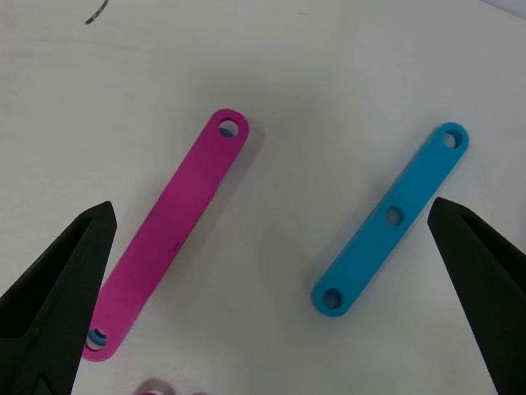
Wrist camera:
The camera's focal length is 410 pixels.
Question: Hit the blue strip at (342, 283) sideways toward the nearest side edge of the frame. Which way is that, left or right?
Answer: right

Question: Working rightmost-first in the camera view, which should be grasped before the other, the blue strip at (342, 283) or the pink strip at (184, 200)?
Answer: the blue strip

